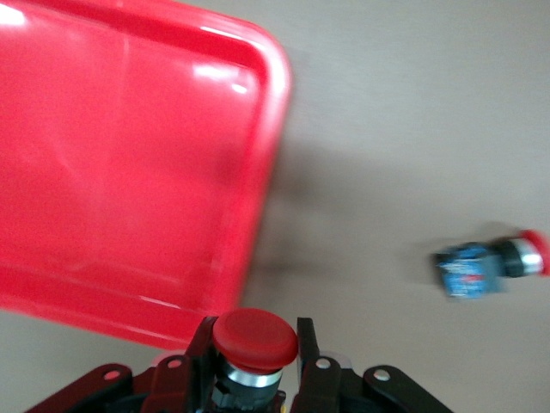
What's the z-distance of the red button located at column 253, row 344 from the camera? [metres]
0.13 meters.

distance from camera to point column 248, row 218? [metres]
It's roughly 0.25 meters from the lens.

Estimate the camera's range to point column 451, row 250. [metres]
Close to 0.27 meters.

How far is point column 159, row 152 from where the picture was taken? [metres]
About 0.27 meters.

